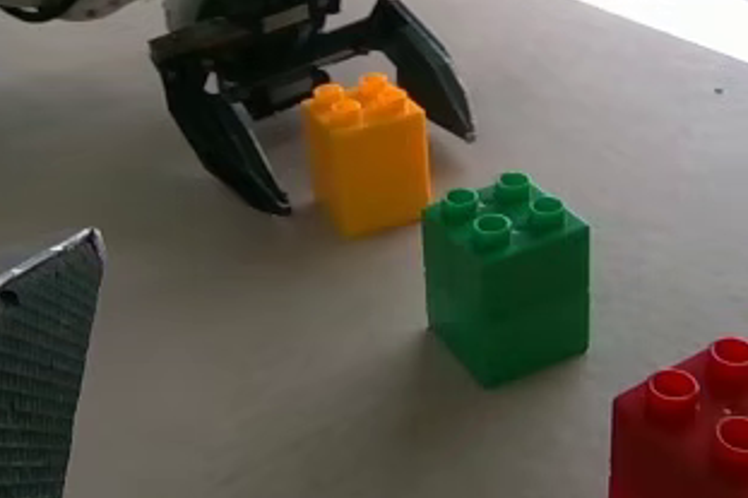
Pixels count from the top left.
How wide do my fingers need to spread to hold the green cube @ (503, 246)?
approx. 1.7 inches
